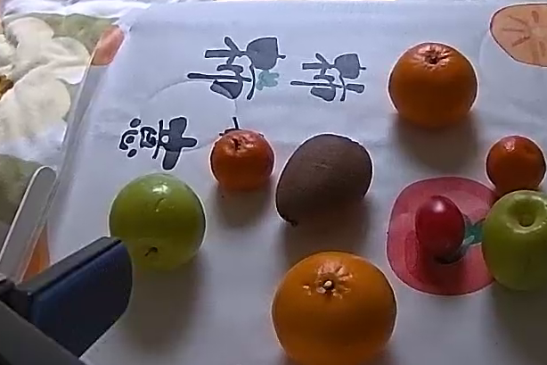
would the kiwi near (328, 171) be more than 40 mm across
yes
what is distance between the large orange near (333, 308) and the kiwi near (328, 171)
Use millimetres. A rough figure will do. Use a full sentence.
From the large orange near (333, 308) to the kiwi near (328, 171) it is 97 mm.
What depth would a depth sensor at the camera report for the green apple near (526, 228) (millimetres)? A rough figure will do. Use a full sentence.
From where the picture was taken, the green apple near (526, 228) is about 332 mm away.
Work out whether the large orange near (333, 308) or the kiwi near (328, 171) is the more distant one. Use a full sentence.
Comparing the kiwi near (328, 171) and the large orange near (333, 308), the more distant object is the kiwi.
